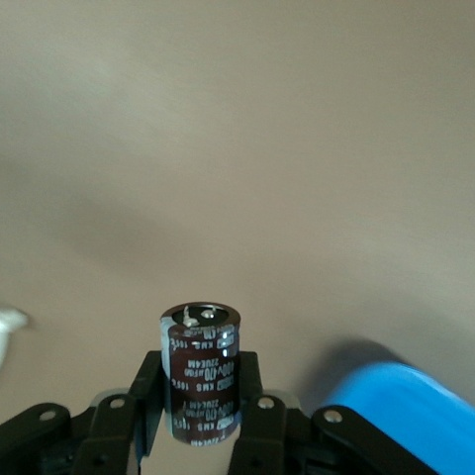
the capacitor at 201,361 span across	2.8cm
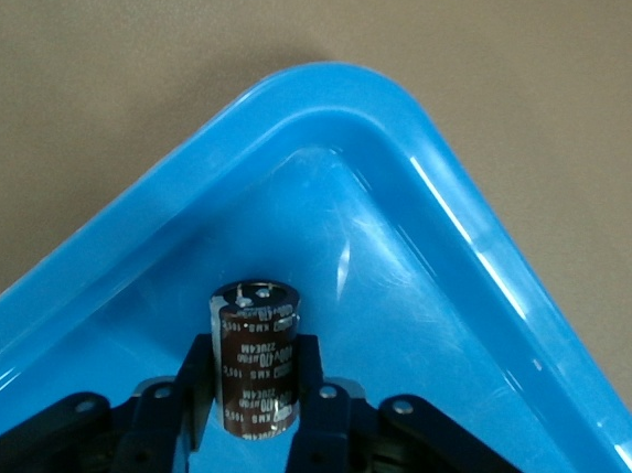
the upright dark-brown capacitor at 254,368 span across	2.7cm
